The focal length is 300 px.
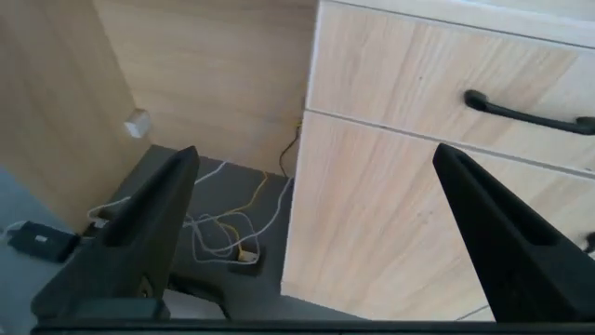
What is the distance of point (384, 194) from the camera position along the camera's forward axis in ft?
1.577

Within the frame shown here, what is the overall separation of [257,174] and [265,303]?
1.743ft

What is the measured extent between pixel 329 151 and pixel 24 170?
3.007 feet

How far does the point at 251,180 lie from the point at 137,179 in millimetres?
479

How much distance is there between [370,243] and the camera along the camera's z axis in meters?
0.616

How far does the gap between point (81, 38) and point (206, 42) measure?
1.244 ft

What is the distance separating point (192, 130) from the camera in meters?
1.282

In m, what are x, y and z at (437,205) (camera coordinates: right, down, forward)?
(0.215, 0.057, 0.474)

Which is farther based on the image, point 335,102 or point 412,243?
point 412,243

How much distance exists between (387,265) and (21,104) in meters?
1.005

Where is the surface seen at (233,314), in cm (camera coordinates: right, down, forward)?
(-21.4, 49.1, 103.4)

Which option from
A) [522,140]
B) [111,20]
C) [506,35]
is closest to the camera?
[506,35]

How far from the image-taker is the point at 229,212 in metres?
1.240

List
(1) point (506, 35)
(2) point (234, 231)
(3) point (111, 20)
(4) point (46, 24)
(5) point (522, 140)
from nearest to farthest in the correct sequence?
(1) point (506, 35) < (5) point (522, 140) < (4) point (46, 24) < (3) point (111, 20) < (2) point (234, 231)

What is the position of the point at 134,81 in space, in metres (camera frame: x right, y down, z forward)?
(-0.607, -0.323, 1.140)

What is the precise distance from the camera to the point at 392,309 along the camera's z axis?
906 millimetres

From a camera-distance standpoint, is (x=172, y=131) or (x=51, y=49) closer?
(x=51, y=49)

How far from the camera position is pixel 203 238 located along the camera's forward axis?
1.181 meters

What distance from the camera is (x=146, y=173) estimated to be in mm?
1293

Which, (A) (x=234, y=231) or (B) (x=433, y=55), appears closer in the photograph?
(B) (x=433, y=55)

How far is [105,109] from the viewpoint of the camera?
108.5 cm

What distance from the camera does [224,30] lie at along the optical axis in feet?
2.953

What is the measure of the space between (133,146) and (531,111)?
1.338m
